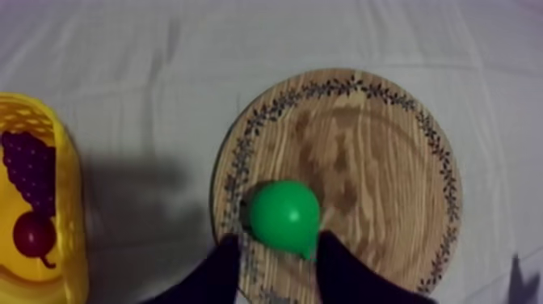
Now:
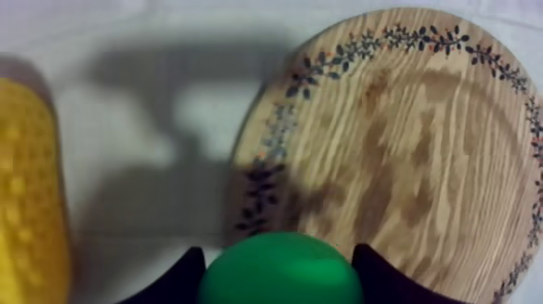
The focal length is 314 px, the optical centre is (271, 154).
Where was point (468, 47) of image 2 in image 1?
[362, 87]
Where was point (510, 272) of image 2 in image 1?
[440, 244]
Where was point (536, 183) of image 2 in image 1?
[441, 172]
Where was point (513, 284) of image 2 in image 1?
[447, 253]
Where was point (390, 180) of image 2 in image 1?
[322, 183]
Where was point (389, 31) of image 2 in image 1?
[306, 86]
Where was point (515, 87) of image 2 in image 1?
[405, 107]
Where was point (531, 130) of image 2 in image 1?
[425, 135]
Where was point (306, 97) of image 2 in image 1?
[257, 134]
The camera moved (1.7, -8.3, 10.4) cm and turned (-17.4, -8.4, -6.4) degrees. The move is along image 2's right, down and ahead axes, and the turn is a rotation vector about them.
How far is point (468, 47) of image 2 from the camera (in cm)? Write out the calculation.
In image 1: (362, 87)
Lens distortion: too large to triangulate
Depth by eye: about 21.4 cm
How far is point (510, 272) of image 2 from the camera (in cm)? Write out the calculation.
In image 1: (440, 244)
Lens distortion: too large to triangulate
Depth by eye: about 23.1 cm
